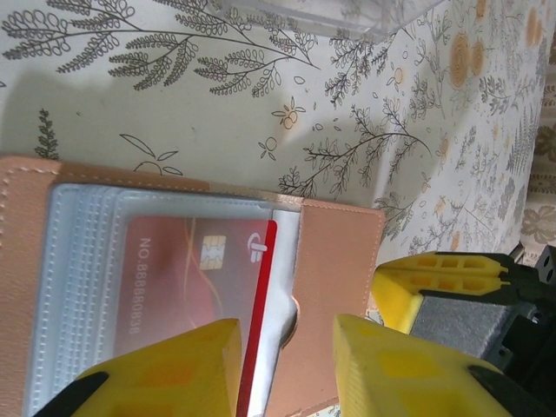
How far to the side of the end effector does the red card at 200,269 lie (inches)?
Probably 1.1 inches to the left.

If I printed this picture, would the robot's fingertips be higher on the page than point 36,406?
Yes.

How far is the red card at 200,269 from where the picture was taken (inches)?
Its depth is about 4.2 inches.

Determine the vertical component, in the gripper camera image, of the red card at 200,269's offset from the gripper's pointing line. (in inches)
Go 0.3 inches up.

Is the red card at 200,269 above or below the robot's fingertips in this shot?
In the shot, the red card at 200,269 is above the robot's fingertips.

